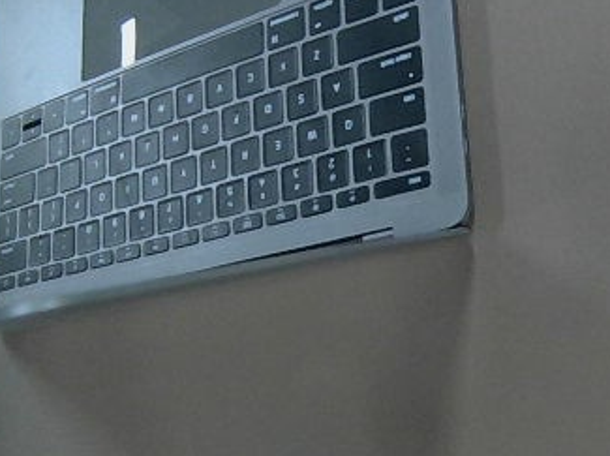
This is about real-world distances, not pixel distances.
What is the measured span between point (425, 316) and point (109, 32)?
24.9 cm

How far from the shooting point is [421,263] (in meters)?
0.352

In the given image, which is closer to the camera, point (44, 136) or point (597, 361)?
point (597, 361)

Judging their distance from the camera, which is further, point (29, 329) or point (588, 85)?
point (29, 329)

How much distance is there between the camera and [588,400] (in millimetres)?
299

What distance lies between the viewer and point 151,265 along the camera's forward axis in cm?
43.1

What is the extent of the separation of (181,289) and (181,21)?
13.6cm

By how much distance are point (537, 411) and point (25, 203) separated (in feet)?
1.037

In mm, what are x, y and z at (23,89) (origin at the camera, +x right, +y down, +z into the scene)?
(-159, -78, 523)

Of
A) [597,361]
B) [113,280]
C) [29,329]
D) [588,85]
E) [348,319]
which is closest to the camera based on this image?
[597,361]

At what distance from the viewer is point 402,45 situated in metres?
0.370

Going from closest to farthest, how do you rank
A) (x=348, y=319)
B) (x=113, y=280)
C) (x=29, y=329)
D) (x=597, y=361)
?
(x=597, y=361)
(x=348, y=319)
(x=113, y=280)
(x=29, y=329)

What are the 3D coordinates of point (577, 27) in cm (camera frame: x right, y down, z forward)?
(10.5, -7.8, 33.4)

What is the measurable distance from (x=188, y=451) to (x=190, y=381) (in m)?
0.032

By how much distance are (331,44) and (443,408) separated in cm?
16.9

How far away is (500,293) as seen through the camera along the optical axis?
1.077ft

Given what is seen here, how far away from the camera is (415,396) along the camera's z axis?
0.340 metres

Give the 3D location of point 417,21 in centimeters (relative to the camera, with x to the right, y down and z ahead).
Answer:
(4.7, -8.6, 36.8)

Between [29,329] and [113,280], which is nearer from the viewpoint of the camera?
[113,280]

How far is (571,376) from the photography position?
30.5 cm

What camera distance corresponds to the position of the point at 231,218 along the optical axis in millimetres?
406

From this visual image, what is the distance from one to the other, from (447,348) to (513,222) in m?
0.056

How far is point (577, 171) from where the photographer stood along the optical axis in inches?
12.63
